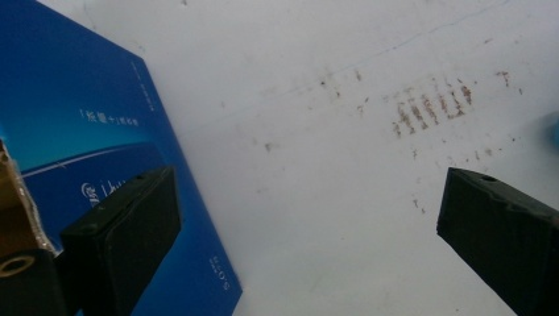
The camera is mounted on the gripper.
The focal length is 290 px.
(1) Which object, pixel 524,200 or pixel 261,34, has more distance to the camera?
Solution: Pixel 261,34.
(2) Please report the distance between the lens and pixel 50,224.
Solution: Approx. 11.8 centimeters.
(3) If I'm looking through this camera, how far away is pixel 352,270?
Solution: Approx. 26.9 centimeters.
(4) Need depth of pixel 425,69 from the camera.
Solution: Approx. 25.1 centimeters.
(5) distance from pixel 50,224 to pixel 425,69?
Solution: Approx. 28.1 centimeters.
